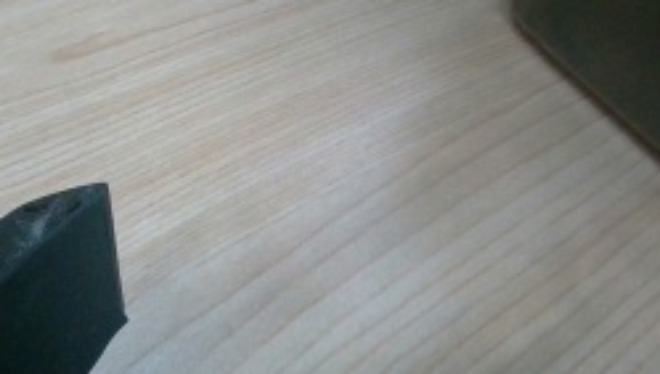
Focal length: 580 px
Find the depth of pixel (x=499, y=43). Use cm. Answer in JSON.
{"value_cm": 20.2}
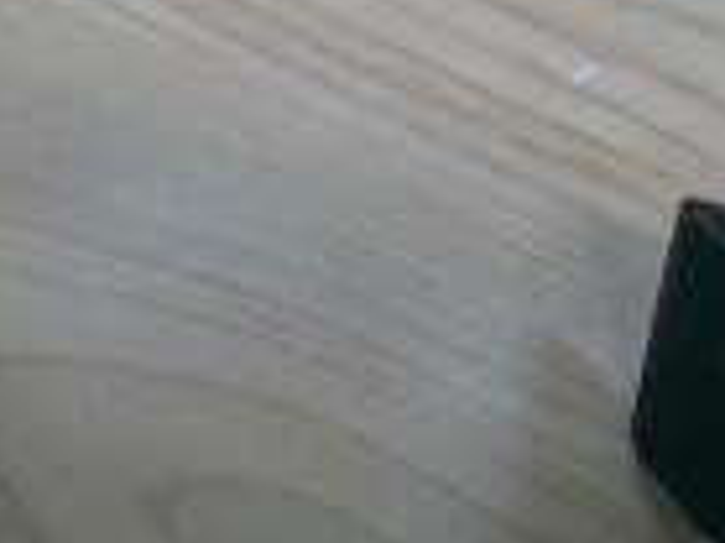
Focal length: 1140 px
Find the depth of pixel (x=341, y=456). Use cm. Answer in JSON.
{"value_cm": 10.4}
